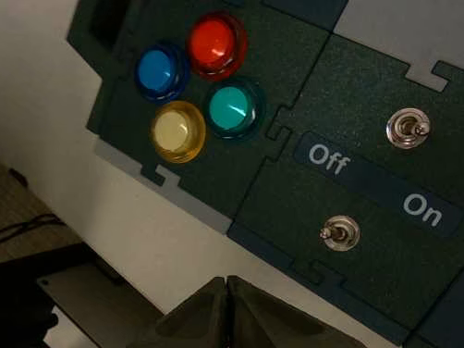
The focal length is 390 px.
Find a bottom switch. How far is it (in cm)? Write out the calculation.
Pixel: (339, 232)
Opposite edges: (327, 220), (354, 246)
Span in the image = √((354 − 327)² + (246 − 220)²) = 37 px
Actual span ≈ 1.7 cm
Distance = focal length × actual span / span in the image = 390 × 1.7 / 37 = 17.9 cm
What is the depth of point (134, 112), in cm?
22.6
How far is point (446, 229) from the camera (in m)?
0.167
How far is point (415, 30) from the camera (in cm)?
16.5
